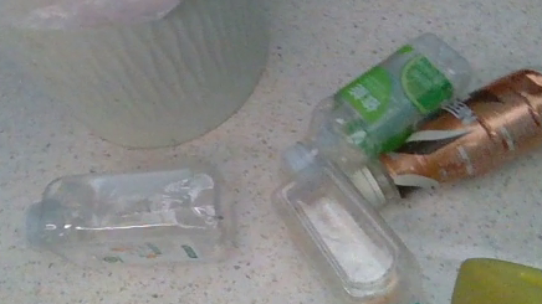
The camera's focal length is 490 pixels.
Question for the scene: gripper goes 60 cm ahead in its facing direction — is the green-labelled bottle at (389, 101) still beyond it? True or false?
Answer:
false
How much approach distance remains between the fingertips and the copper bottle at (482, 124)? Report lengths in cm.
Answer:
23.5
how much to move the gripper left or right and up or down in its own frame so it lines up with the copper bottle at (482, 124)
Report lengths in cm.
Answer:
19.6 to the right and 9.3 down
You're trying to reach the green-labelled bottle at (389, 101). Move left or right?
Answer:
right
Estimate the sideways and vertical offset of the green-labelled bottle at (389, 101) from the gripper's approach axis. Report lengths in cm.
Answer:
13.9 to the right and 9.1 down
